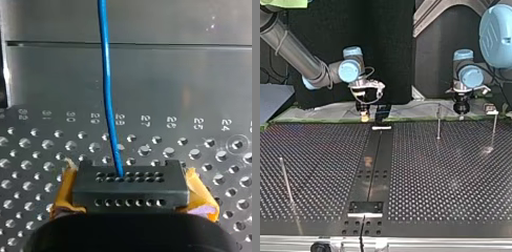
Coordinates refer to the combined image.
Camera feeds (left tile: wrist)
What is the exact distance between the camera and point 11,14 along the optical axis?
0.236m

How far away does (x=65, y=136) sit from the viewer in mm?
257

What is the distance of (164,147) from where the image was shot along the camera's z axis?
0.247 meters

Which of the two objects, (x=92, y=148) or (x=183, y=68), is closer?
(x=183, y=68)

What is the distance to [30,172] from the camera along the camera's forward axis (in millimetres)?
272

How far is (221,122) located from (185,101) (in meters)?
0.031

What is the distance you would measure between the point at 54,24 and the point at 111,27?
0.141ft

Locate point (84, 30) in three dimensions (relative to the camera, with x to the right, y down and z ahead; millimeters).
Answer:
(-30, -69, 231)

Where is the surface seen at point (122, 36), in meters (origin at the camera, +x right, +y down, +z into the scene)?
(-0.003, -0.064, 0.228)

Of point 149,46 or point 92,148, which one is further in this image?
point 92,148

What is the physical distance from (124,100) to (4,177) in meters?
0.128

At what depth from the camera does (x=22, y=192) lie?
279 millimetres

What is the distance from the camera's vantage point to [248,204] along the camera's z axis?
25.1 cm

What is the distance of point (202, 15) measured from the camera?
8.53 inches

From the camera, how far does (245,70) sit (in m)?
0.222

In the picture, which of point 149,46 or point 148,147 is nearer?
point 149,46

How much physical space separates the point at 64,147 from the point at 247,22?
0.538 ft
